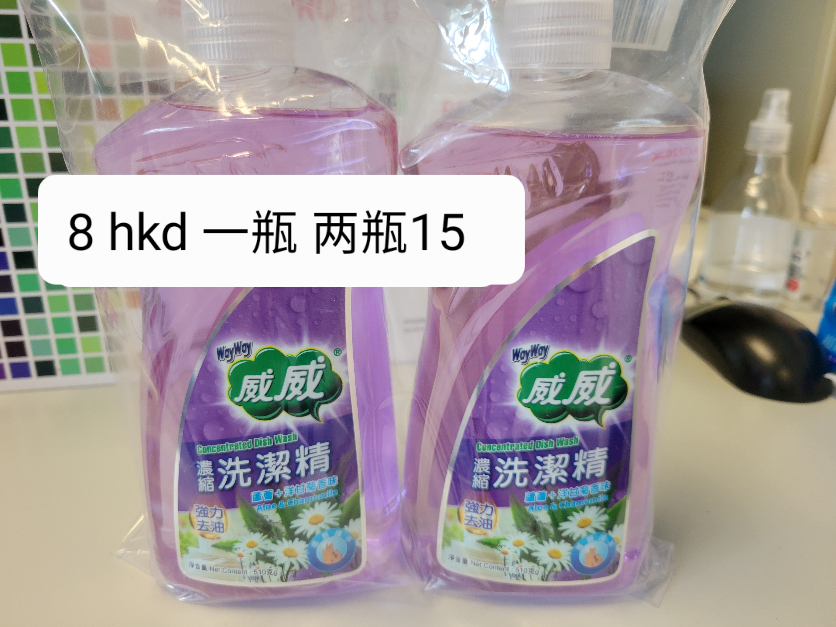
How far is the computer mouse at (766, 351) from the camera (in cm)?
39.9
